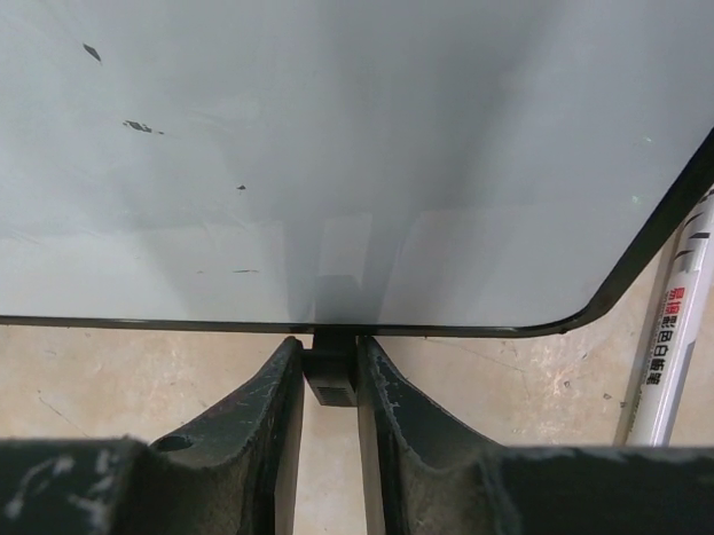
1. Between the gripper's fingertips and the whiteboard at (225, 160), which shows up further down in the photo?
the gripper's fingertips
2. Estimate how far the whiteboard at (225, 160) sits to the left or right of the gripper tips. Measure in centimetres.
left: 1.7 centimetres
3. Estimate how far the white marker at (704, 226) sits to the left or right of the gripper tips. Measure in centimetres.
right: 10.6 centimetres
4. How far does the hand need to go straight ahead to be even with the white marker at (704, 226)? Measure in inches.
0.8 inches
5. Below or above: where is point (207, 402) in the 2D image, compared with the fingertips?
below
